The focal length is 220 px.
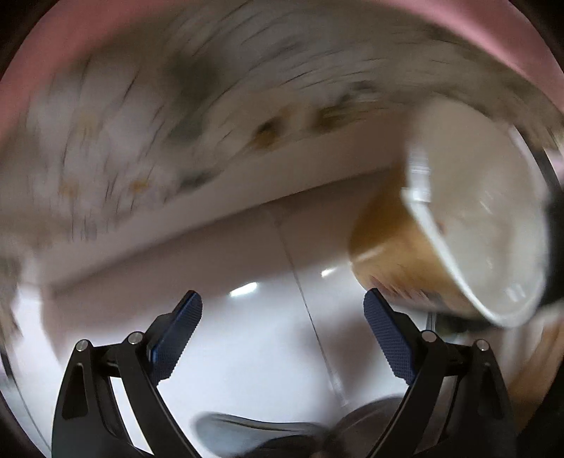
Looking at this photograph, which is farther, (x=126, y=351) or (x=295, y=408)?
(x=295, y=408)

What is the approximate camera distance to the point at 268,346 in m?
0.23

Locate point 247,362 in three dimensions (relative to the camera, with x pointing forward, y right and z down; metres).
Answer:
(0.229, -0.045, 0.158)

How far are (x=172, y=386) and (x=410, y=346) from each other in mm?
304

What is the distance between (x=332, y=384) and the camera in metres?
0.23

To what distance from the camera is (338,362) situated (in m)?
0.23

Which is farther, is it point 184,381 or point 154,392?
point 184,381

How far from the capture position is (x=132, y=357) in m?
0.05

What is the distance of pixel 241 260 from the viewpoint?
0.25 metres

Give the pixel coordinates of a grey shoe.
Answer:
(246, 429)

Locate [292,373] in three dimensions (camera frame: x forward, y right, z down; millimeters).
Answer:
(230, 10, 175)

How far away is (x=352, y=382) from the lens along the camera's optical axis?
232mm

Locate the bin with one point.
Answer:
[458,229]

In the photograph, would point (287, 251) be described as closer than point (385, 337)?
No

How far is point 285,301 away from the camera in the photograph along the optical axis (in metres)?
0.24

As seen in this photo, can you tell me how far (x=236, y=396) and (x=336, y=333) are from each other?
157 millimetres

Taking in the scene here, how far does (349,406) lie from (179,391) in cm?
23.9

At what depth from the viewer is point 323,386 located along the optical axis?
230mm

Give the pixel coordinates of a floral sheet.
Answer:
[123,123]

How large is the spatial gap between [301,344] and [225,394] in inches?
5.02
